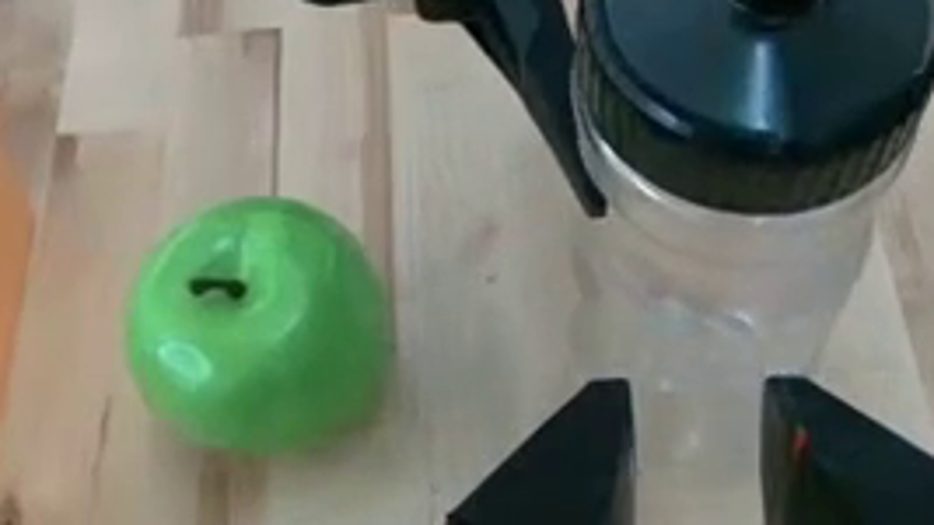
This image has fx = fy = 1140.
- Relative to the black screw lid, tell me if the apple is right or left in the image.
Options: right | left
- left
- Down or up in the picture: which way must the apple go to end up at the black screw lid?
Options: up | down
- up
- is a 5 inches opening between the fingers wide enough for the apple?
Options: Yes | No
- Yes
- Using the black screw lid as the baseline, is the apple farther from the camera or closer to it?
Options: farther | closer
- farther
